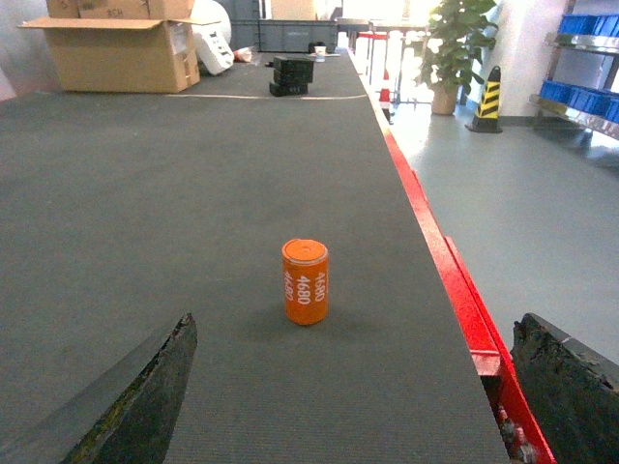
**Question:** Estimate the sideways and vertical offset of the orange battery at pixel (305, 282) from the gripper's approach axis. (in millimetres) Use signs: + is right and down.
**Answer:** (-23, 152)

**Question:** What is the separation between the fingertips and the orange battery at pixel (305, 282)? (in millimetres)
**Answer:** 274

